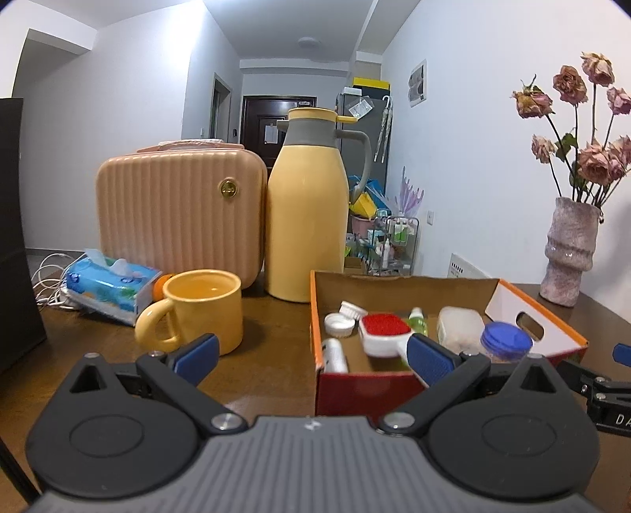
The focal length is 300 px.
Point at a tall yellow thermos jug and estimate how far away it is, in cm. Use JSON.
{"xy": [307, 188], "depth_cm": 43.7}
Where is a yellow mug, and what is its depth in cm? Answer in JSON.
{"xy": [202, 302], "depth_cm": 29.5}
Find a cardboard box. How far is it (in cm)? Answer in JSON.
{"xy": [375, 385], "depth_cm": 21.3}
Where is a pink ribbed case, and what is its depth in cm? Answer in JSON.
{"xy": [165, 214], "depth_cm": 42.6}
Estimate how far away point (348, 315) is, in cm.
40.7
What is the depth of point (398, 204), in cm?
253.7
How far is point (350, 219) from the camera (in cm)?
300.7
